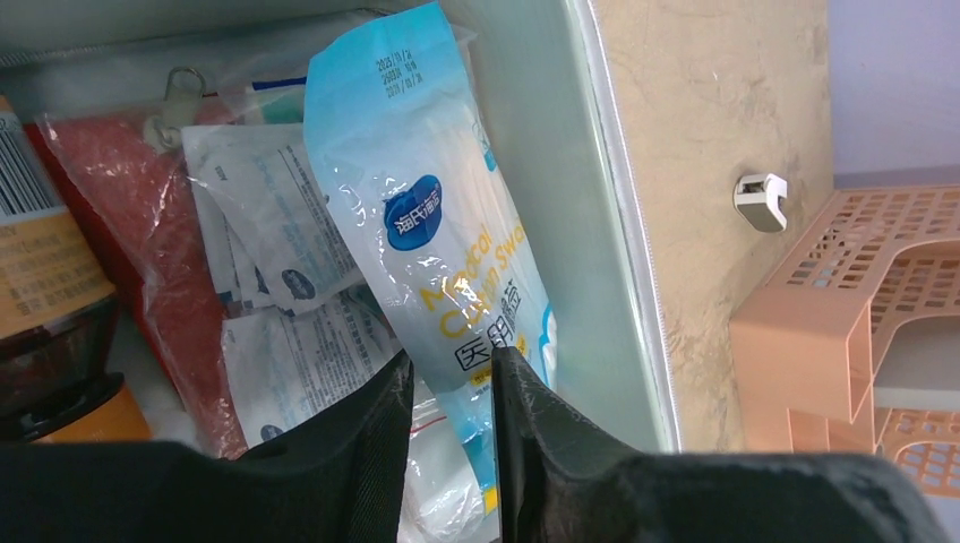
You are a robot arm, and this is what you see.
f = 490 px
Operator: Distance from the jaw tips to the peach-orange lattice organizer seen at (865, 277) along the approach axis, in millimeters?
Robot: roughly 204 mm
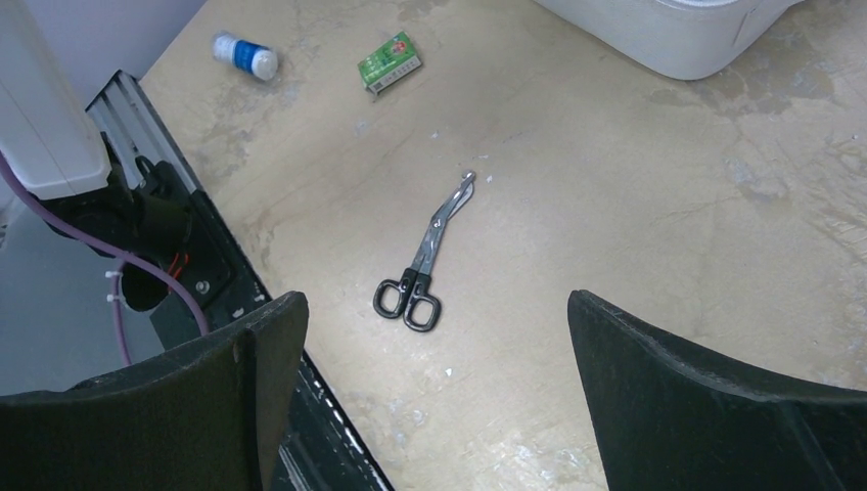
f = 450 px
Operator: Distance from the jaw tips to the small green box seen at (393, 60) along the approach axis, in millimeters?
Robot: roughly 325 mm
